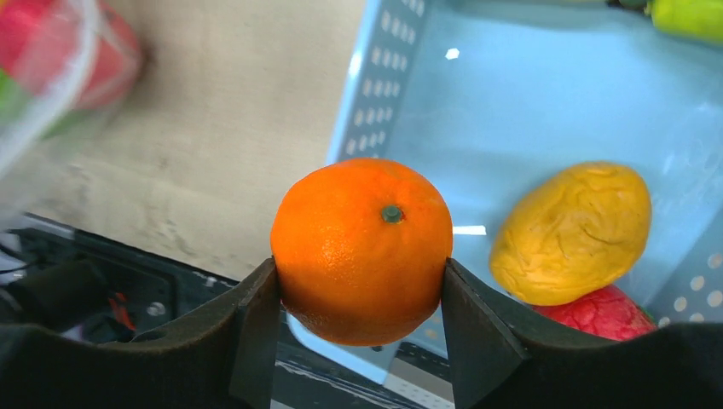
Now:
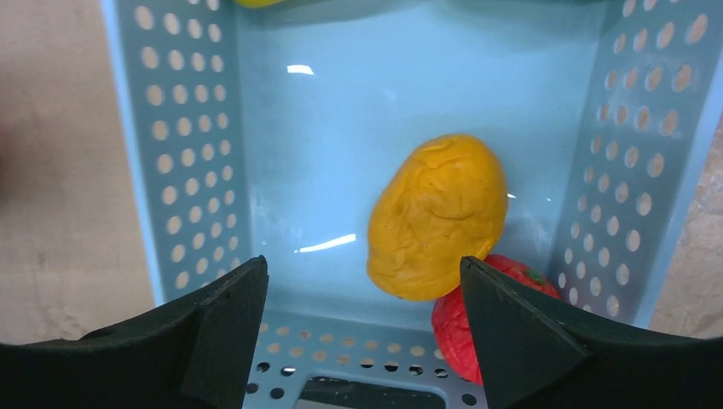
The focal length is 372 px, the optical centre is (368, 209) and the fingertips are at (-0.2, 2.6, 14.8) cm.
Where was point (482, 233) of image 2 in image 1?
[621, 260]
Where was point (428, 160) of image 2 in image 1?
[591, 182]
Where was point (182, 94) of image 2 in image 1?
[387, 58]
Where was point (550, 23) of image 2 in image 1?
out of view
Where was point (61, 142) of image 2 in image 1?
[222, 65]
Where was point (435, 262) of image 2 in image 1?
[569, 274]
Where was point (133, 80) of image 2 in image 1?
[372, 39]
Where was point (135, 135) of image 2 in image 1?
[355, 87]
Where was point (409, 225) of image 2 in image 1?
[558, 235]
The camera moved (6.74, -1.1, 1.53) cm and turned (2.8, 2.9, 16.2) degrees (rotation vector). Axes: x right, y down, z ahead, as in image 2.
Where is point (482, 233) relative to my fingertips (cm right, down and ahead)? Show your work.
Match in image 1: (621, 260)
Lens distortion: small
Corrected for the turn = (621, 260) rotated by (-2.8, -2.9, -16.2) degrees = (602, 208)
Parallax in x = 602 - 482 = 120 px
Pixels from centre = 602 - 368 = 234 px
Depth = (focal length · move right - pixels from centre · move ahead) / parallax = (372 · 6.74 - 234 · 1.53) / 120 = (2507.28 - 358.02) / 120 = 2149.26 / 120 = 17.9 cm
Right of the camera = (x - centre x) · depth / focal length = (482 - 368) · 17.9 / 372 = 5.5 cm
Down from the camera = (y - centre y) · depth / focal length = (233 - 209) · 17.9 / 372 = 1.2 cm
From the fingertips = (right, down, depth) - fingertips = (5.5, 1.2, 17.9) - (-0.2, 2.6, 14.8) = (5.7, -1.4, 3.1) cm
Between the fingers? no
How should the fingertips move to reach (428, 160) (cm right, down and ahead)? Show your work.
Match in image 1: (591, 182)
Lens distortion: small
Corrected for the turn = (591, 182) rotated by (-2.8, -2.9, -16.2) degrees = (552, 144)
Parallax in x = 552 - 428 = 124 px
Pixels from centre = 552 - 368 = 184 px
Depth = (focal length · move right - pixels from centre · move ahead) / parallax = (372 · 6.74 - 184 · 1.53) / 124 = (2507.28 - 281.52) / 124 = 2225.76 / 124 = 17.9 cm
Right of the camera = (x - centre x) · depth / focal length = (428 - 368) · 17.9 / 372 = 2.9 cm
Down from the camera = (y - centre y) · depth / focal length = (160 - 209) · 17.9 / 372 = -2.4 cm
From the fingertips = (right, down, depth) - fingertips = (2.9, -2.4, 17.9) - (-0.2, 2.6, 14.8) = (3.1, -5.0, 3.1) cm
Between the fingers? no
